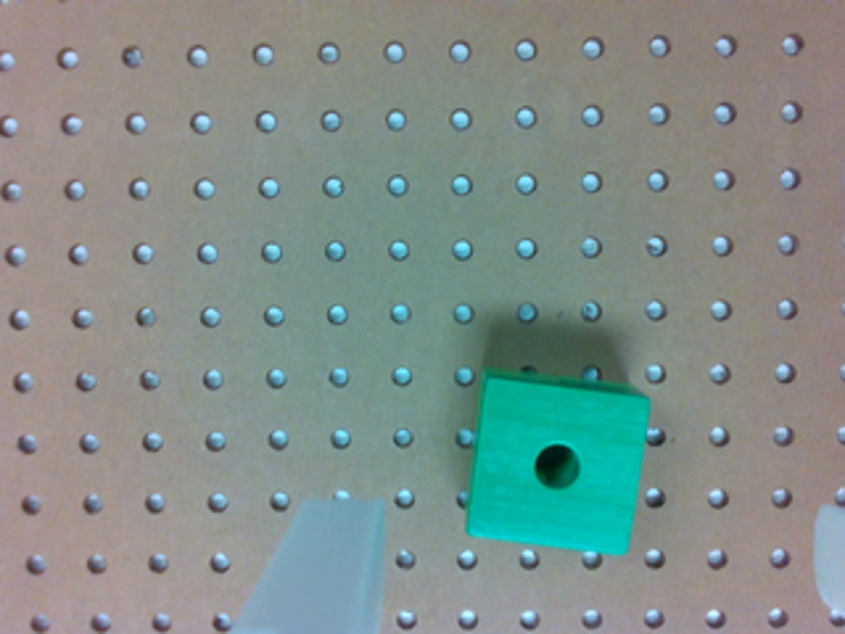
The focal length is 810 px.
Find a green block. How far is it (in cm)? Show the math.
Location: (558, 442)
Opposite edges: (476, 451), (639, 471)
Apparent size = √((639 - 476)² + (471 - 451)²) = 164 px
Actual size ≈ 5.9 cm
Depth = focal length · actual size / apparent size = 810 · 5.9 / 164 = 29.1 cm
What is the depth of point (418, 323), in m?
0.322
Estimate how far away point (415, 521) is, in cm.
33.0
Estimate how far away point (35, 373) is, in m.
0.327
